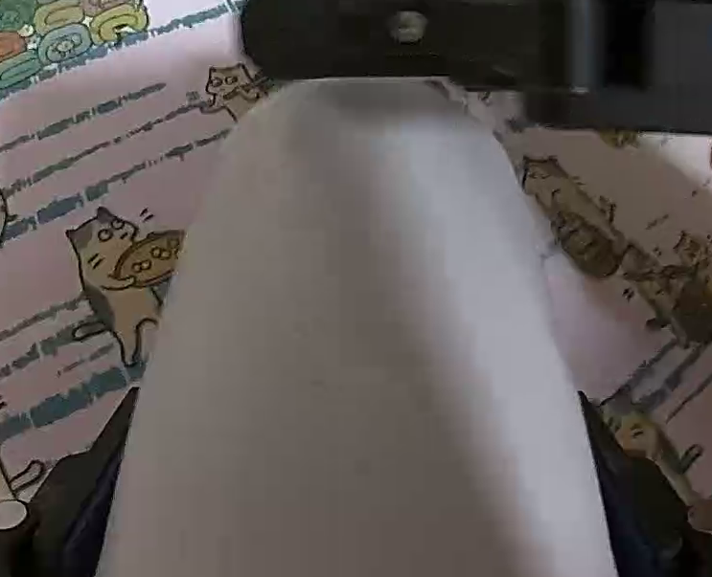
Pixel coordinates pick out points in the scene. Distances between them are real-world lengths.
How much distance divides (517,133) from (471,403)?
158 mm

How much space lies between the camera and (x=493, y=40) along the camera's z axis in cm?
7.3

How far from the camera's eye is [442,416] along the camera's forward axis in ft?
0.249

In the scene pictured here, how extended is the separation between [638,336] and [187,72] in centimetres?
18.5

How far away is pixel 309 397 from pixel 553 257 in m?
0.135

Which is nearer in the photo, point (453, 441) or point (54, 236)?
point (453, 441)

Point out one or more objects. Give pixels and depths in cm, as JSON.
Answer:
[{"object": "white cup", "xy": [356, 368], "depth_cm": 7.9}]

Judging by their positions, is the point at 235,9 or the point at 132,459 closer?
the point at 132,459

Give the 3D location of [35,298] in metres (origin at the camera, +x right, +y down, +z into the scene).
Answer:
(-0.095, 0.004, 0.157)

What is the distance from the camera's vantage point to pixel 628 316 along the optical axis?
7.25 inches

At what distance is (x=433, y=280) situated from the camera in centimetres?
8.7

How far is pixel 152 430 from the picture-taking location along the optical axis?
8.2cm

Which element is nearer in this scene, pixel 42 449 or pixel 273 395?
pixel 273 395

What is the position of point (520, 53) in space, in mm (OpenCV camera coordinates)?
(21, -30, 68)

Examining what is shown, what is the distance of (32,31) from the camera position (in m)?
0.188

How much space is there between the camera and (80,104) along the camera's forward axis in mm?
188

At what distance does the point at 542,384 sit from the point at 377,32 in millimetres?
59

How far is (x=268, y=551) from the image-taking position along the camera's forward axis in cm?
6.6
